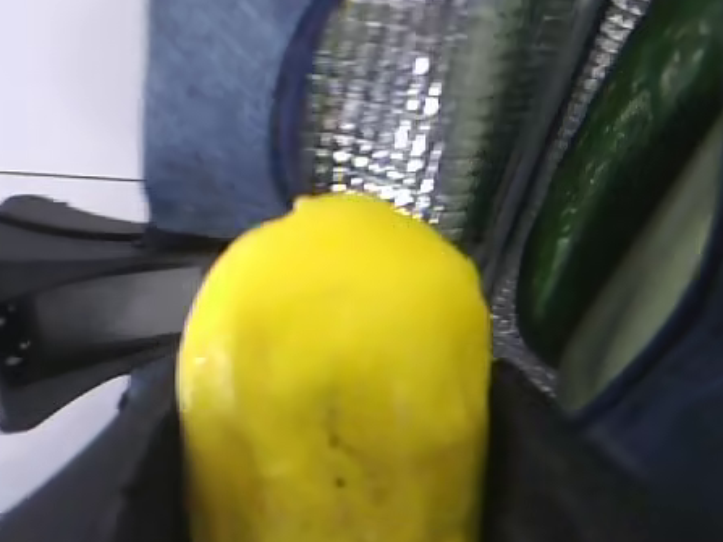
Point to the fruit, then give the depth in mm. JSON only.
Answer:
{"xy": [334, 424], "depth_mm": 95}

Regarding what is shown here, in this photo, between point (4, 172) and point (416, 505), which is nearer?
point (416, 505)

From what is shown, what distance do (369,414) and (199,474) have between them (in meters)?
0.024

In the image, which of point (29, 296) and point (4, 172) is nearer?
point (29, 296)

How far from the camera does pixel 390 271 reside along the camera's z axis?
0.321ft

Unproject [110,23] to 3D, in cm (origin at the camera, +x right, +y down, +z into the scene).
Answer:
(-17.3, -17.1, 54.3)

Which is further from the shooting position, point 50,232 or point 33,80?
point 33,80

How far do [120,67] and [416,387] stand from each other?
0.521 metres

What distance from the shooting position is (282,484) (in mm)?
96

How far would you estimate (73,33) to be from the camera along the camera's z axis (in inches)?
21.19

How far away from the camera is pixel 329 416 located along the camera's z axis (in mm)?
95

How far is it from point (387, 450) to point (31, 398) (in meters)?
0.130

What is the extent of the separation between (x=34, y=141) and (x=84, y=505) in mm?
539

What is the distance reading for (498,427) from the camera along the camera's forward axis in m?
0.103

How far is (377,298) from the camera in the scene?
0.314 ft

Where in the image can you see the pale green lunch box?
(646, 288)

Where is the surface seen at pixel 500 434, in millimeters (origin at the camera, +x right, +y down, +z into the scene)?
(18, 21, 102)

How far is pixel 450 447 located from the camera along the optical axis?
99mm

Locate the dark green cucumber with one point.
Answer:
[612, 167]

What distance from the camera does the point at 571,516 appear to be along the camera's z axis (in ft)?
0.260
